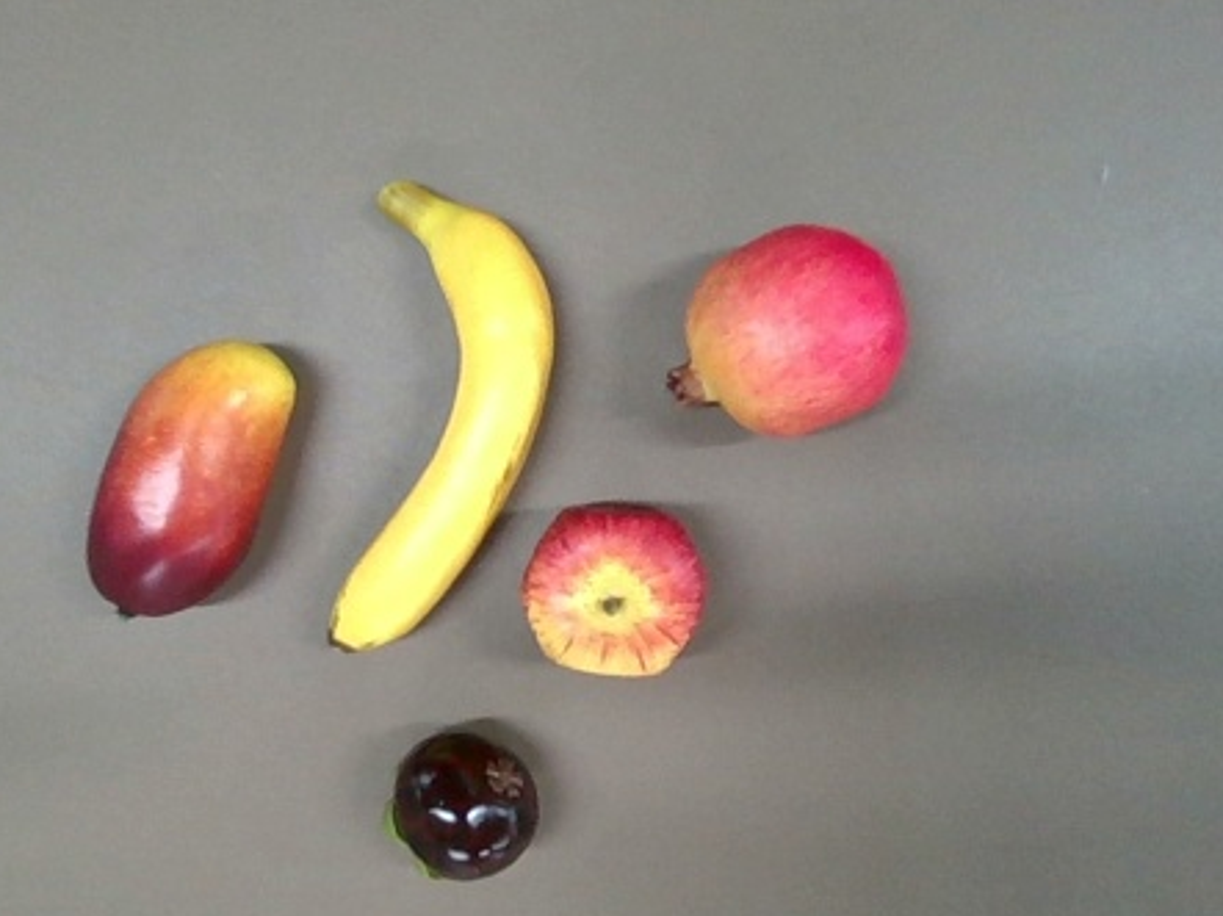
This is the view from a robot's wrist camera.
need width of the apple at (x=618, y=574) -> About 66 millimeters.
